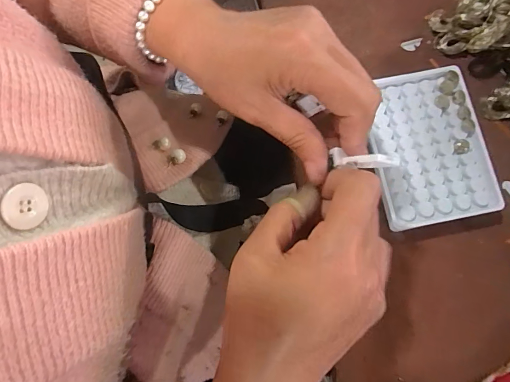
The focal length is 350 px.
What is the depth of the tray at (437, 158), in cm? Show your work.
Edge pixels: (413, 73), (447, 222)
Physical size ≈ 13.8 cm
Size in the image = √((447 − 413)² + (222 − 73)²) = 153 px
Depth = focal length × physical size / size in the image = 350 × 13.8 / 153 = 31.6 cm
